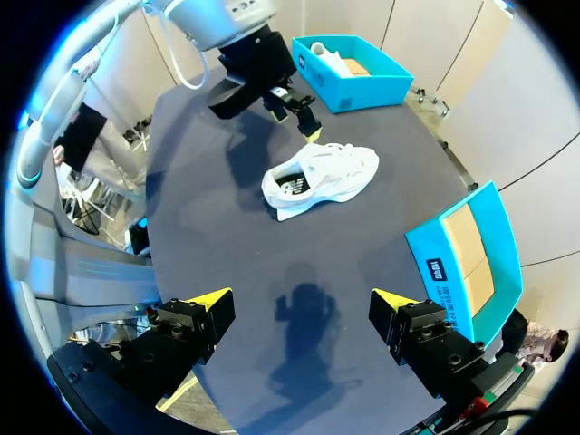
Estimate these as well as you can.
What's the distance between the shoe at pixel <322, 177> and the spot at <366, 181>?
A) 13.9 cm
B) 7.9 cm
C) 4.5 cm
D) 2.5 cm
A)
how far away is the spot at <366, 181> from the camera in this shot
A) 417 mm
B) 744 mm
A)
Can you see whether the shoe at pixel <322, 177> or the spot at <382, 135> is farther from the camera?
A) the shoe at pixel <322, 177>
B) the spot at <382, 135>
B)
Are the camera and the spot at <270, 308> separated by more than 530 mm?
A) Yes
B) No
B)
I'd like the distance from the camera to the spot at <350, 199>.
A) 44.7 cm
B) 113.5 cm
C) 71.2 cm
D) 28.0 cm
A)
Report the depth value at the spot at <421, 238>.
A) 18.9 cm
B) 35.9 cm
B)
